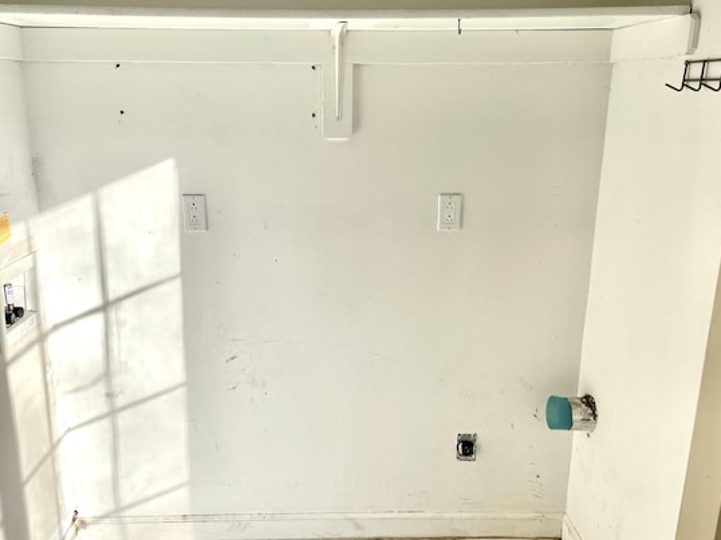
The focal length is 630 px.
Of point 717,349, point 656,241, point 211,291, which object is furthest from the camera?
point 211,291

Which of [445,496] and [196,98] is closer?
[196,98]

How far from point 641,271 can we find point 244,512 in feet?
5.11

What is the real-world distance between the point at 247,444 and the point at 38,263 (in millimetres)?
912

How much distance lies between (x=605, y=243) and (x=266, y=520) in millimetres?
1506

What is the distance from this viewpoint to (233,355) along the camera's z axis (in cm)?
209

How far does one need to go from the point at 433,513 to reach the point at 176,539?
0.94 meters

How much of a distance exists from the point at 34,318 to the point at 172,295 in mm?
417

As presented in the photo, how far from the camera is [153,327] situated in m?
2.05

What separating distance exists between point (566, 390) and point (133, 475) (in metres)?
1.54

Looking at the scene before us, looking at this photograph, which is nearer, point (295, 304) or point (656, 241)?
point (656, 241)

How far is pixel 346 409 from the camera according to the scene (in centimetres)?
216

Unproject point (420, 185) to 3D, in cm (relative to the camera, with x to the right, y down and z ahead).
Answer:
(19, -27, 197)

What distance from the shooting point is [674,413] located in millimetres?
1549

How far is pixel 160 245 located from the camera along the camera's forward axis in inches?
78.1

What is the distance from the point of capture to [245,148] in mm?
1921

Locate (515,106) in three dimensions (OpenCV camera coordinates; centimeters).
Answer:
(47, -50, 193)

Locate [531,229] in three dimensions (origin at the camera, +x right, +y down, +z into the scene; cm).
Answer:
(55, -13, 202)

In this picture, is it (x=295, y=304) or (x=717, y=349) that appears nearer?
(x=717, y=349)

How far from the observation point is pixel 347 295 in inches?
81.0

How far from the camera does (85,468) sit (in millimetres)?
2168

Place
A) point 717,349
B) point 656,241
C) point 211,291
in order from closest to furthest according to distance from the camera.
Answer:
point 717,349 < point 656,241 < point 211,291

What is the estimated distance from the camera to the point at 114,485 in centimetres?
219
